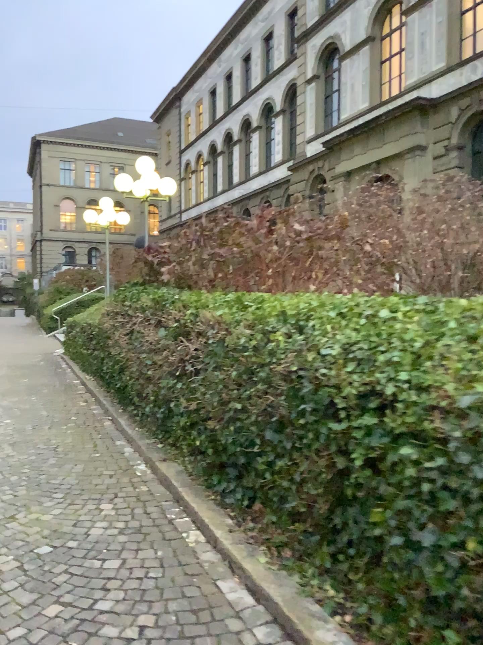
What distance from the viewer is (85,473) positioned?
4332 mm

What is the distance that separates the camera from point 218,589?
262cm

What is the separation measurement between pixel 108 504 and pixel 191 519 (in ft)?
2.22

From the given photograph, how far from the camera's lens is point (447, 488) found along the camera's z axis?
1842 millimetres

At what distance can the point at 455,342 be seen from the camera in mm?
2172

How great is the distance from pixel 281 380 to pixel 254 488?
86cm

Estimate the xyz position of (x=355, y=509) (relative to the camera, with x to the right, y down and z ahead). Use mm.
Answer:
(526, 890, 2453)

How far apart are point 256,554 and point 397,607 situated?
2.89ft

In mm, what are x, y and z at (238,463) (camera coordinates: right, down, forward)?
(-10, 966, 3477)

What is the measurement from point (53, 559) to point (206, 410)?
1.31m

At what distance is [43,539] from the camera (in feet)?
10.5

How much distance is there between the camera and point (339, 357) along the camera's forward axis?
101 inches

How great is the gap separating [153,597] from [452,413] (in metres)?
1.68

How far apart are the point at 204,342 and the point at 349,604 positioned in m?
2.17

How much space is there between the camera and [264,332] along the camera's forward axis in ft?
10.9

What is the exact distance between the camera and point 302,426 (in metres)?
2.71

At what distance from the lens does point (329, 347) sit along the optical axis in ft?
8.81

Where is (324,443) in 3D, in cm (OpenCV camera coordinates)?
(40, 61, 256)
